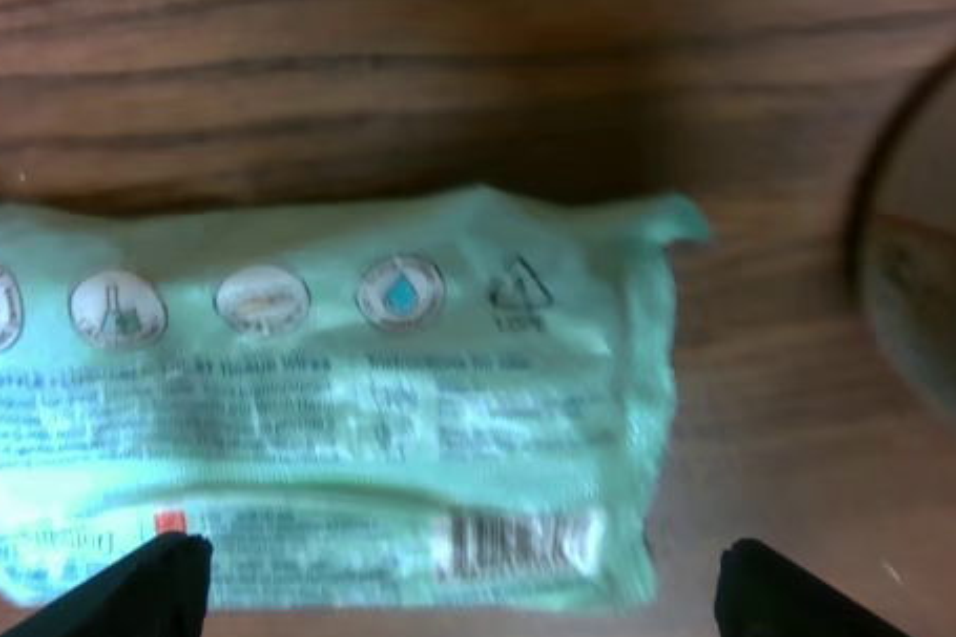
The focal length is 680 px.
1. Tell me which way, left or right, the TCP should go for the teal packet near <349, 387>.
left
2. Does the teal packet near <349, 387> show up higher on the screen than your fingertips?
yes
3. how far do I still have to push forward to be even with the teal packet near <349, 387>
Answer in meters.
0.017
